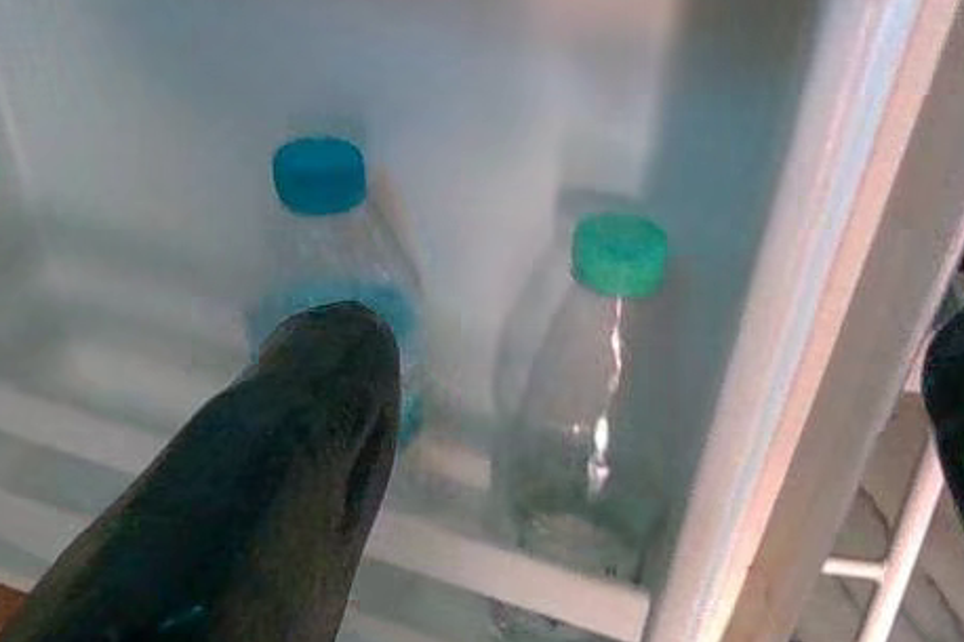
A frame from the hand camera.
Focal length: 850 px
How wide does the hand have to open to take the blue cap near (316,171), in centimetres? 2.8cm
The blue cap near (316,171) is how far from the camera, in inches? 10.5in
